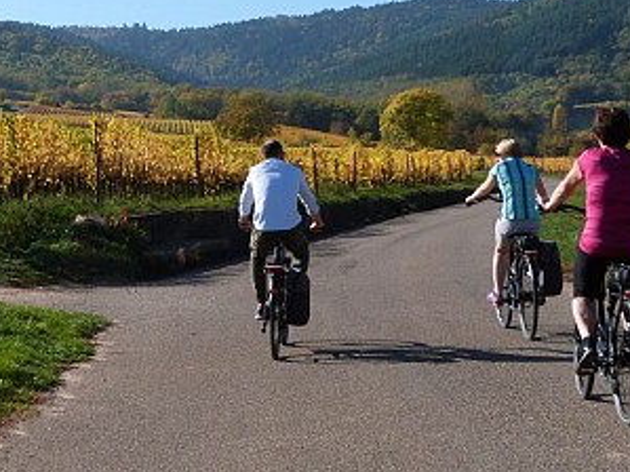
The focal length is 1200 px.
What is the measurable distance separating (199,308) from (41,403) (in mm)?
7164

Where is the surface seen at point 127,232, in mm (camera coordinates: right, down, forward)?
(-3895, -53, 24895)

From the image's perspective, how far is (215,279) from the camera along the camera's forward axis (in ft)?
72.5

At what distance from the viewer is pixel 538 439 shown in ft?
26.4

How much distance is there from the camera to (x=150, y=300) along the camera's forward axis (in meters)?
18.3

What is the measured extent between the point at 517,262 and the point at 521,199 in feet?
2.52

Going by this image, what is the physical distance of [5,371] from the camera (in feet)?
34.2

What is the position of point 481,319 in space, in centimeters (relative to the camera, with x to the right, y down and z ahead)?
(198, 98, 1497)

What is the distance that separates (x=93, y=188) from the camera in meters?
35.4

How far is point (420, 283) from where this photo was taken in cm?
1992

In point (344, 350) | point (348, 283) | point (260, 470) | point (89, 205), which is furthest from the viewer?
point (89, 205)

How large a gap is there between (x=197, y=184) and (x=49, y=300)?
2118cm

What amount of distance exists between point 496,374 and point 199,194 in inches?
1127

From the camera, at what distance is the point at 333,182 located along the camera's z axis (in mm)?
57757

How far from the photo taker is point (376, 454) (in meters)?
7.60

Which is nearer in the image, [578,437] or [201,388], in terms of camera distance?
[578,437]

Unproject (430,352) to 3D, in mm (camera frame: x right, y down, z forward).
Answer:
(1102, 1118, 12001)

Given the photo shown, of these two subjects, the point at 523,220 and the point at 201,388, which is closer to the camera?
the point at 201,388

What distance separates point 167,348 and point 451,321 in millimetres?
3788

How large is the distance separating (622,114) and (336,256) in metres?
18.6

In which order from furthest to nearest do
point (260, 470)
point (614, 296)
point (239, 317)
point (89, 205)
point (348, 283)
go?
point (89, 205), point (348, 283), point (239, 317), point (614, 296), point (260, 470)

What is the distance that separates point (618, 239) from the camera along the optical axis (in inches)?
346

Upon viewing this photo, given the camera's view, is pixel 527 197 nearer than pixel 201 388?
No
